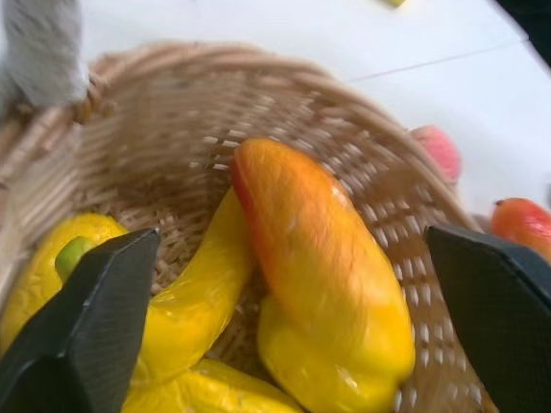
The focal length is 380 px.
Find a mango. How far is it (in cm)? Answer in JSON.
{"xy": [329, 275], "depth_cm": 14.1}
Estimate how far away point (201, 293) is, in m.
0.157
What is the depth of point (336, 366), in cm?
14.4
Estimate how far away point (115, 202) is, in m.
0.191
